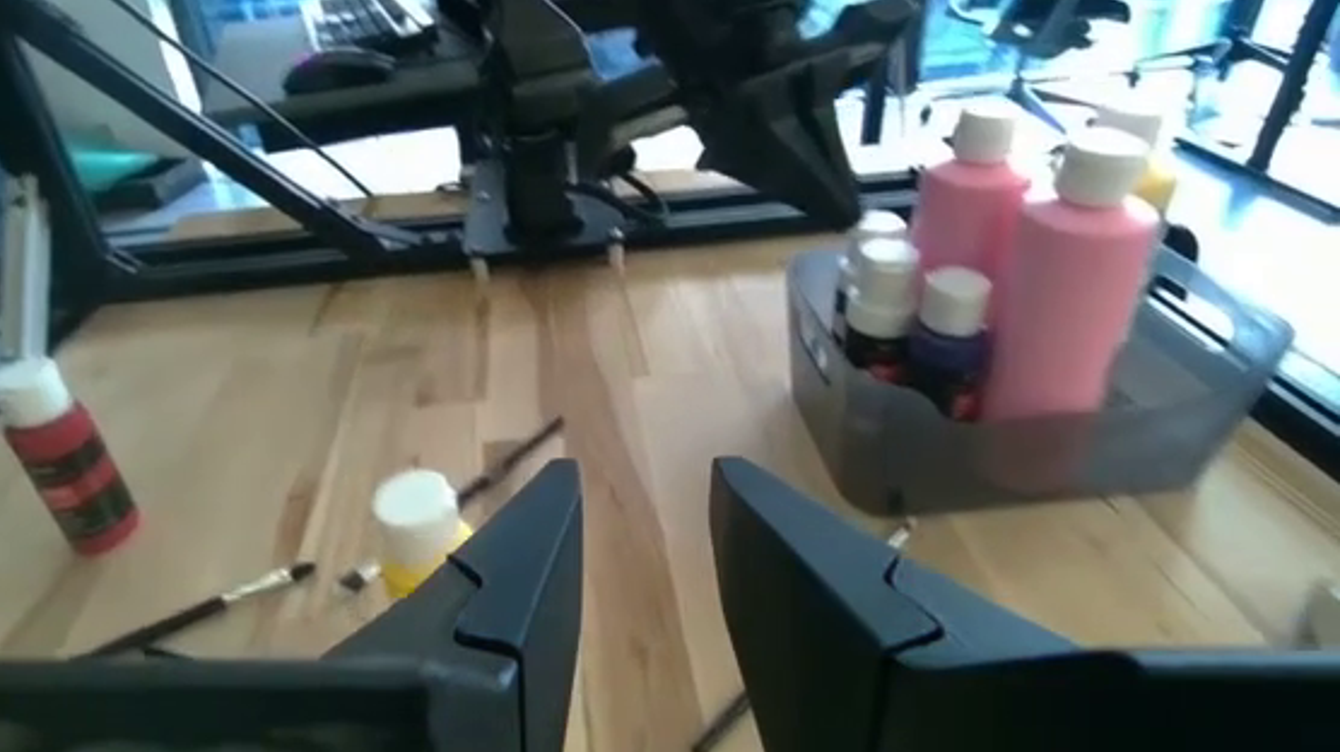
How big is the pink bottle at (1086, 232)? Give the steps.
Actual size ~ 12.0 cm
Endpoints: (1042, 412), (1112, 131)
Apparent size = sqrt((1112 - 1042)**2 + (412 - 131)**2) = 290 px
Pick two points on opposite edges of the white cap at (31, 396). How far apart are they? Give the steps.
Actual size ~ 3.1 cm
Endpoints: (13, 362), (44, 422)
Apparent size = sqrt((44 - 13)**2 + (422 - 362)**2) = 68 px
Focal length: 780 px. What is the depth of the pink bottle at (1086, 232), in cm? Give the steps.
Depth = focal length * actual size / apparent size = 780 * 12.0 / 290 = 32.3 cm
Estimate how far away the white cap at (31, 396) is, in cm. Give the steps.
Depth = focal length * actual size / apparent size = 780 * 3.1 / 68 = 35.6 cm
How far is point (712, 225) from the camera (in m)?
0.63
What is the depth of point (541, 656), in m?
0.07
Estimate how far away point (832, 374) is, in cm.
35.6
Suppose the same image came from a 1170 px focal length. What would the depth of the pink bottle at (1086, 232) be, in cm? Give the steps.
Depth = focal length * actual size / apparent size = 1170 * 12.0 / 290 = 48.4 cm
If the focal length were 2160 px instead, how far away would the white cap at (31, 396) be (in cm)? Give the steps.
Depth = focal length * actual size / apparent size = 2160 * 3.1 / 68 = 98.5 cm
